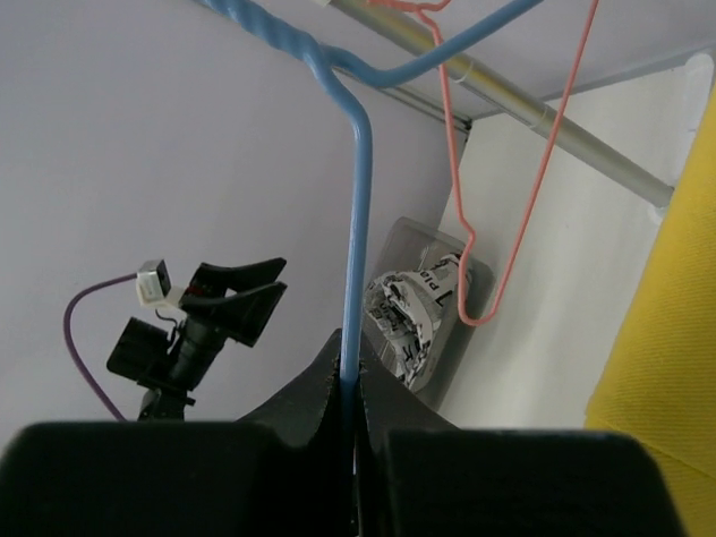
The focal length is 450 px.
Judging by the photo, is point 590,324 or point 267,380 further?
point 267,380

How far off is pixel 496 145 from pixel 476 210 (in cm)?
13.1

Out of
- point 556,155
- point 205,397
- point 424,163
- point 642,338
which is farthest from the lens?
point 424,163

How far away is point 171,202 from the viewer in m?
0.843

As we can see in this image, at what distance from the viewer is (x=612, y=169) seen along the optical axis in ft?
1.384

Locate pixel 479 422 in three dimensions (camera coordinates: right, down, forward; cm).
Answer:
(18.9, 23.8, 68.5)

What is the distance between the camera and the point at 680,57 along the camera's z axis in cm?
55.6

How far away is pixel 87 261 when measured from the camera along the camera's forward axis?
80.9 centimetres

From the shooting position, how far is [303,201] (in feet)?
3.040

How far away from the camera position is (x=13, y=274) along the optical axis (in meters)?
0.772

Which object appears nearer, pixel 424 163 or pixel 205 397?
pixel 205 397

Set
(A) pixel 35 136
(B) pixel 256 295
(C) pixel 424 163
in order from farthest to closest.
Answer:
(C) pixel 424 163 > (A) pixel 35 136 > (B) pixel 256 295

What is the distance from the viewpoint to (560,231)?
0.650 m

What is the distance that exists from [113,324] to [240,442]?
3.055ft

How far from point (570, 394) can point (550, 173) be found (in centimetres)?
34.5

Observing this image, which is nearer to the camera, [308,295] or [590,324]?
[590,324]

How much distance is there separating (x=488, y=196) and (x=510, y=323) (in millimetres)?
263

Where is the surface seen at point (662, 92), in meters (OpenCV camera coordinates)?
(0.390, -0.226, 0.562)

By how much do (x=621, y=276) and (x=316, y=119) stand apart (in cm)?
63.4

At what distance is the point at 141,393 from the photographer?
34.36 inches

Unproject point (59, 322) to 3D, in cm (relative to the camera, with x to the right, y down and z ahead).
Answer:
(-54.9, 9.9, 80.8)

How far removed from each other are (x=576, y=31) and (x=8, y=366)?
1.066m

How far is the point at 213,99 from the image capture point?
2.752 feet
